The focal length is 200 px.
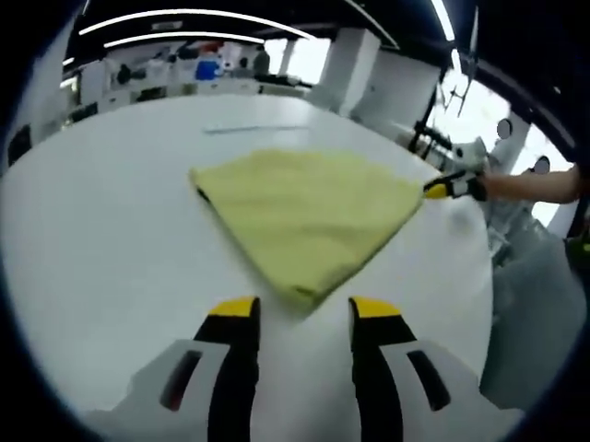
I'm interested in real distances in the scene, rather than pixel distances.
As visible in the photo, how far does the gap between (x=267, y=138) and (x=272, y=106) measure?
1.380 feet

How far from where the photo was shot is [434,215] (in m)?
0.307

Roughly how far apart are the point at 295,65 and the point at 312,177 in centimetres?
577.7

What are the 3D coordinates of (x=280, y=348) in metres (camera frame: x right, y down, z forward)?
(-0.014, 0.084, 0.103)

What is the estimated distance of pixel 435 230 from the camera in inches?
10.37

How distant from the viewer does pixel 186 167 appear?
22.7 cm

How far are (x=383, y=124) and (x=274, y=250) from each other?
4.859 metres

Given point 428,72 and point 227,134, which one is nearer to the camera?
point 227,134

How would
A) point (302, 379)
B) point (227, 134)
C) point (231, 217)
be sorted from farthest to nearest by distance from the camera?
point (227, 134) → point (231, 217) → point (302, 379)

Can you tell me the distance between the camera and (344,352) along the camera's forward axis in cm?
10.8

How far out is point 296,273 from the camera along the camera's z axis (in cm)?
14.7

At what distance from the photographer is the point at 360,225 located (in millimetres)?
218

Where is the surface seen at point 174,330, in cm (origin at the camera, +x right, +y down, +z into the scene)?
(-8.2, 7.3, 8.9)

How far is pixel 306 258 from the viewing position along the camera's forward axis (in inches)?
6.38

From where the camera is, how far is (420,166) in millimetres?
581

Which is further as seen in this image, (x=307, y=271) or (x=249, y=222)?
(x=249, y=222)

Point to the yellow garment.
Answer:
[304, 207]

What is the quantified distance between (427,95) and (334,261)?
192.71 inches
